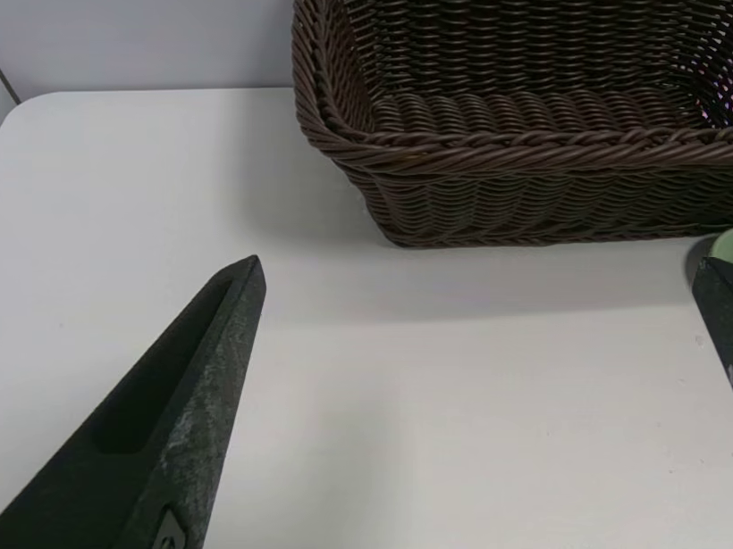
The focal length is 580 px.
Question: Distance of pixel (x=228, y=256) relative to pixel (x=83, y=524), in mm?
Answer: 269 mm.

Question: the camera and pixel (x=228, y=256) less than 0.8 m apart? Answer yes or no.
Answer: Yes.

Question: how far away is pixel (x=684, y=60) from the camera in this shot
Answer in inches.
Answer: 15.0 in.

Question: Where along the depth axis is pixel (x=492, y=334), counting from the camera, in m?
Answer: 0.289 m.

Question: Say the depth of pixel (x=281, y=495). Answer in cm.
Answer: 24.7 cm.

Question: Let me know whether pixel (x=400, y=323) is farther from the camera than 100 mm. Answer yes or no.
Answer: Yes.

